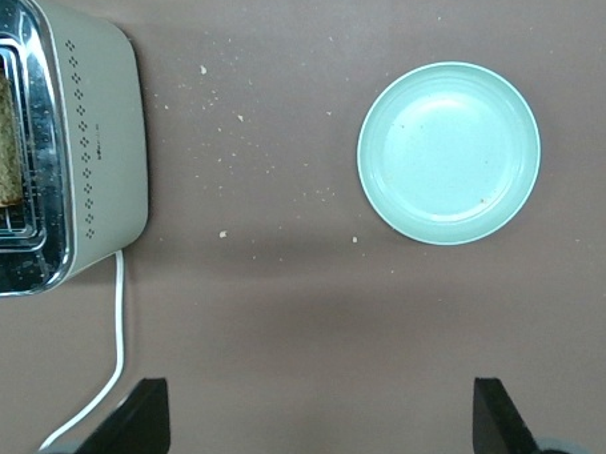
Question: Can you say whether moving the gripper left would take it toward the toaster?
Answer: yes

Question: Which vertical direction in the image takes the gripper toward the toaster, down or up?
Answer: up

